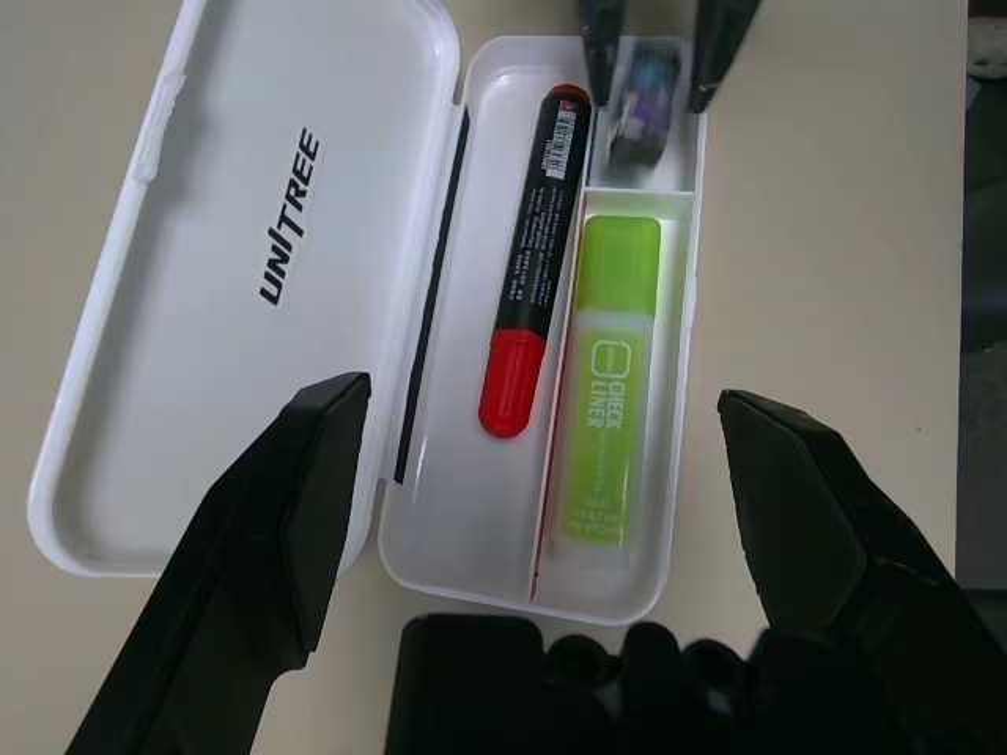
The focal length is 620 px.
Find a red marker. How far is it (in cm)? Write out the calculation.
Pixel: (526, 268)
Edges: (498, 438), (573, 87)
Size in the image = sqrt((573 - 498)**2 + (438 - 87)**2) = 359 px
Actual size ~ 12.5 cm
Depth = focal length * actual size / size in the image = 620 * 12.5 / 359 = 21.6 cm
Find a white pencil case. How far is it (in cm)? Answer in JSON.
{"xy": [235, 315], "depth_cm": 16.4}
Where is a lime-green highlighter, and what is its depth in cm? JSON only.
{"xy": [611, 379], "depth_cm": 19.1}
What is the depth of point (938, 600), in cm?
7.0
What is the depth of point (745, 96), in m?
0.22
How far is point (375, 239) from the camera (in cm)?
20.4
